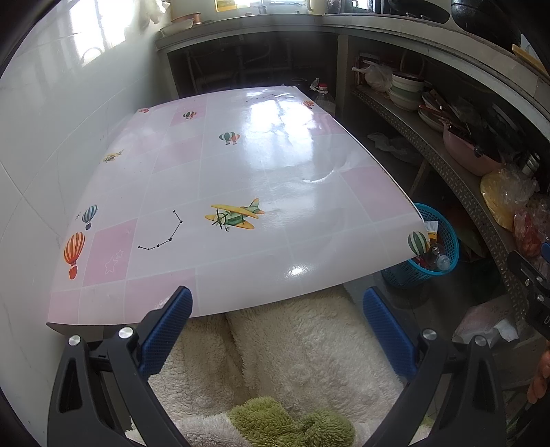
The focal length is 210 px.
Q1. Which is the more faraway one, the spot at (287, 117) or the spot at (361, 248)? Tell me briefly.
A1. It would be the spot at (287, 117).

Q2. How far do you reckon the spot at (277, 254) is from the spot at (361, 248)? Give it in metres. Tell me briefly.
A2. Around 0.086 m, point to point.

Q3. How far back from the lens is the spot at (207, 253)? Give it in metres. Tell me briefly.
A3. Its depth is about 0.212 m.

